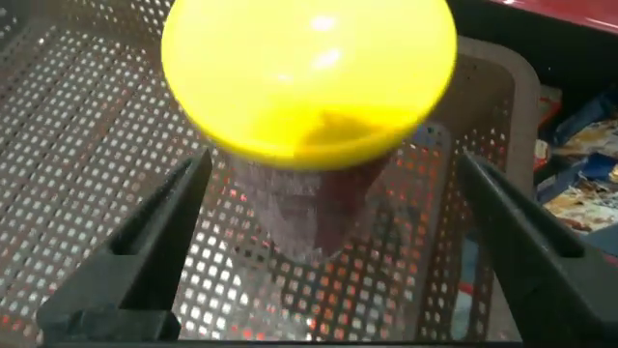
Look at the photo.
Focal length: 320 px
(1) Which is nearer to the camera, would you say: the spot at pixel (126, 233) or the spot at pixel (461, 218)?
Solution: spot at pixel (126, 233)
(2) Tell which is farther away: the spot at pixel (504, 197) or the spot at pixel (102, 125).
Solution: spot at pixel (102, 125)
(3) Which one is less deep in the scene, the spot at pixel (84, 304) or the spot at pixel (217, 251)?
Solution: spot at pixel (84, 304)
(4) how far away is the spot at pixel (525, 108) from the camera in this shot
[centimeters]
Solution: 23.8
(5) Judging from the image, how far is the spot at pixel (102, 125) from the spot at pixel (84, 304), in centimeters?
Solution: 31.6
